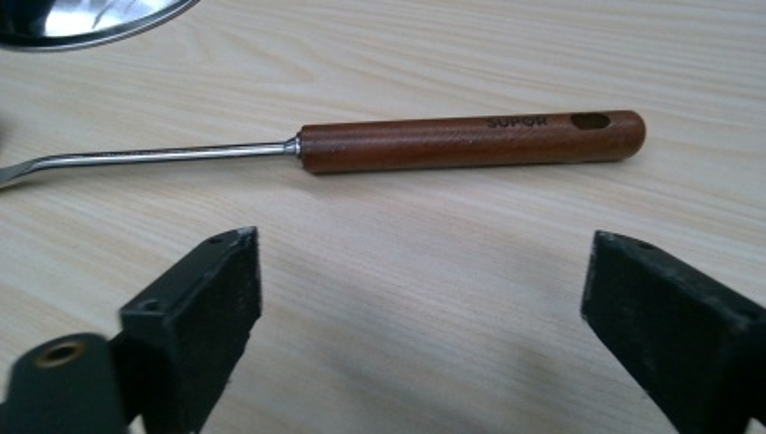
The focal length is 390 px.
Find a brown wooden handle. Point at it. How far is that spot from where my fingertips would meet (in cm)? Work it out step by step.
Where the fingertips would meet: pixel (413, 239), depth ≈ 11.2 cm
Brown wooden handle: pixel (564, 138), depth ≈ 13.8 cm
Ahead = object depth − fingertip depth = 13.8 − 11.2 = 2.6 cm
Right of the fingertips ≈ 5.5 cm
Down from the fingertips ≈ -3.4 cm
Distance = √(ahead² + right² + down²) = √(2.6² + 5.5² + (-3.4)²) = 7.0 cm
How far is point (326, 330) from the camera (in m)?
0.118
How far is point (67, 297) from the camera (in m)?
0.128
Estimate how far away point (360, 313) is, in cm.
12.1
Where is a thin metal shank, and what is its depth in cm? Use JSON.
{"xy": [286, 149], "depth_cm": 14.3}
